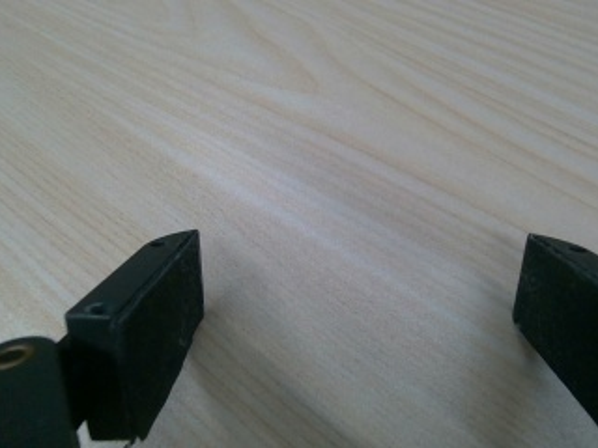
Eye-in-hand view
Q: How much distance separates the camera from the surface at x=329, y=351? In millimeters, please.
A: 98 mm
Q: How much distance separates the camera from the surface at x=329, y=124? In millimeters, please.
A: 133 mm
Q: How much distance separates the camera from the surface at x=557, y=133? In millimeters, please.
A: 129 mm
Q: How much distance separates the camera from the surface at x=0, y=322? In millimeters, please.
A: 106 mm
